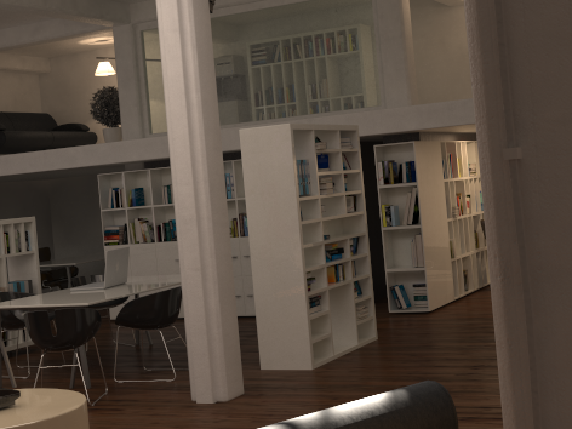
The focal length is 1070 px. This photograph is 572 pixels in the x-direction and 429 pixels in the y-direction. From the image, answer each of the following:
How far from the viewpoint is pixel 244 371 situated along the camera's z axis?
1207 cm

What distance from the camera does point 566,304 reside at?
2.66m

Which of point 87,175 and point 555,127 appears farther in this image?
point 87,175

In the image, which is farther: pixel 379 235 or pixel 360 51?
pixel 379 235

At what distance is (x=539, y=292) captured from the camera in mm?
2691

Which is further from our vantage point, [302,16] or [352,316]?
[302,16]

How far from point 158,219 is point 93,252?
6.23 metres

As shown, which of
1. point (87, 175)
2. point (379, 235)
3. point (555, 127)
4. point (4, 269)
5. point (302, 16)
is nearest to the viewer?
point (555, 127)

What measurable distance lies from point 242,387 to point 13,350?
19.1ft

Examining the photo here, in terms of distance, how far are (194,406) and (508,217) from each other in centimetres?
795

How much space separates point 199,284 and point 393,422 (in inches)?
240

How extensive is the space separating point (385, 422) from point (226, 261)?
6.29 metres

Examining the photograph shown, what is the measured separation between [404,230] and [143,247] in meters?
4.39

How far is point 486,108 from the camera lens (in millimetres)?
2715

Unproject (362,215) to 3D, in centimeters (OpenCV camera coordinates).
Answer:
(96, 0, 1358)

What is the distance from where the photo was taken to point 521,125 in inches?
106

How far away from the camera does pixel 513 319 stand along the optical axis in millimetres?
2722

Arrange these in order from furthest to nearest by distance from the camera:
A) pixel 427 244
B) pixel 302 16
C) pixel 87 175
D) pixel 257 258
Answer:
pixel 87 175, pixel 302 16, pixel 427 244, pixel 257 258

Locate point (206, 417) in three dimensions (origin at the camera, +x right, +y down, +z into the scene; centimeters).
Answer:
(-72, 184, 978)

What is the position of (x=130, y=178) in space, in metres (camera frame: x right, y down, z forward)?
(-2.61, -0.60, 17.89)

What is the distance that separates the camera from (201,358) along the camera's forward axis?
34.1 feet

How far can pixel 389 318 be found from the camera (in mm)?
15580

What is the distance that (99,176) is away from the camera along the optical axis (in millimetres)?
17997
